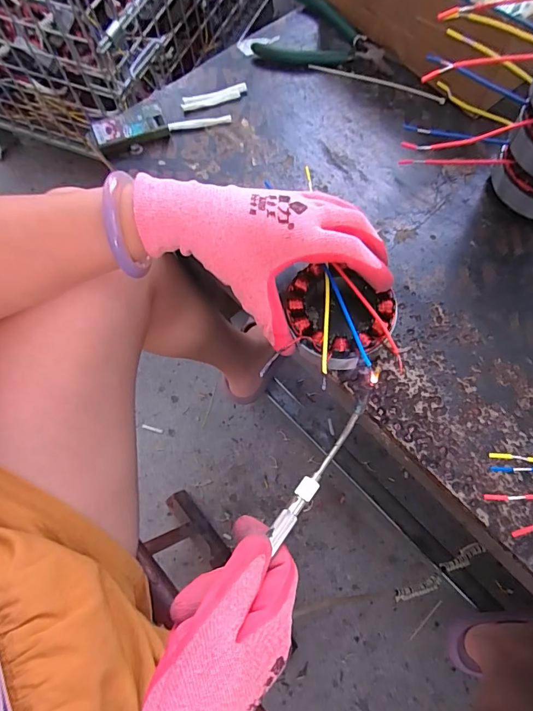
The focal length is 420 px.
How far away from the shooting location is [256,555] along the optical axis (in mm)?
238

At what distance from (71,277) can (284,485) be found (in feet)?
2.087

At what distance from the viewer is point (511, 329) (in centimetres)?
34.3

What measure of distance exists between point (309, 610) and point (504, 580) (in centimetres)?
37.3

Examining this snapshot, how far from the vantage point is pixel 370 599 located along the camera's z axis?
73.8 centimetres

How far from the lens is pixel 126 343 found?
39.7cm

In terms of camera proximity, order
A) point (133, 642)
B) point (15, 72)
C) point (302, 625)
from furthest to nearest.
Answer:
point (15, 72) > point (302, 625) > point (133, 642)

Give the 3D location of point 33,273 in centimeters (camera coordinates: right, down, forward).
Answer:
(-15.0, -5.1, 31.1)

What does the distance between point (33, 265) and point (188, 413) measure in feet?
2.142

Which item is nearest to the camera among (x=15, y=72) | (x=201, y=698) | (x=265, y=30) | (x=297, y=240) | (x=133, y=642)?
(x=201, y=698)

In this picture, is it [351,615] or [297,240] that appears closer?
[297,240]

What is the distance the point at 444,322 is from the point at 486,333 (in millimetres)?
37

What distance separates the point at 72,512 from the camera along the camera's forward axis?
383 millimetres

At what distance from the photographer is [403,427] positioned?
317mm

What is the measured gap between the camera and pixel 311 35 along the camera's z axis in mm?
493

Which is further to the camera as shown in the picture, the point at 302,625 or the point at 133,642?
the point at 302,625

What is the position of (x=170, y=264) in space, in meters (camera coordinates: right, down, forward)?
(-0.086, -0.083, 0.431)

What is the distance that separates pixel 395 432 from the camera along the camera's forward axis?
31.8cm

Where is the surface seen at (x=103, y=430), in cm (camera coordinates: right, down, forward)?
(-14.0, 7.1, 40.0)

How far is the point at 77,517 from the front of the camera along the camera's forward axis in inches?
15.13

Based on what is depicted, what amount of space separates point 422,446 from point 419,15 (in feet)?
1.347

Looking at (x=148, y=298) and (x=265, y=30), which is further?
(x=265, y=30)

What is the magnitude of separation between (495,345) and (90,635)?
1.241ft
